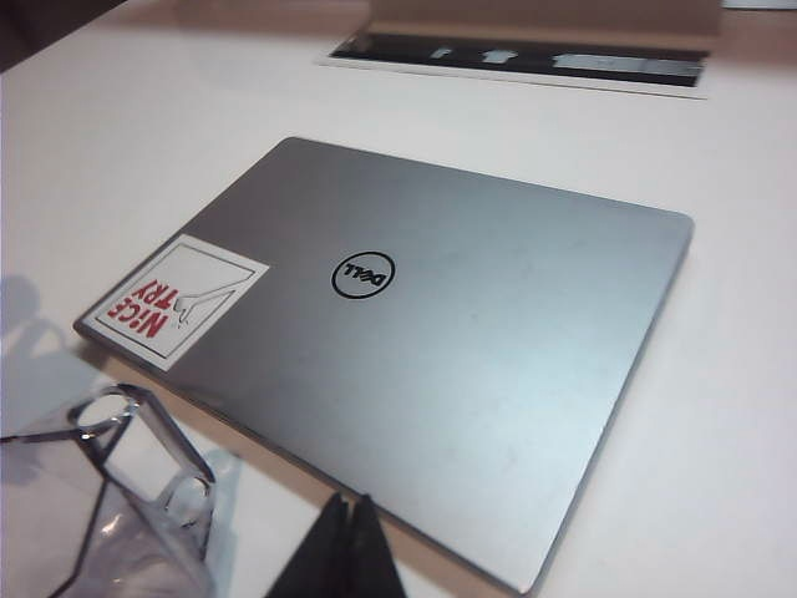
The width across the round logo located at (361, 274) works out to 40mm.
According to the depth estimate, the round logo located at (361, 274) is 347mm from the camera.
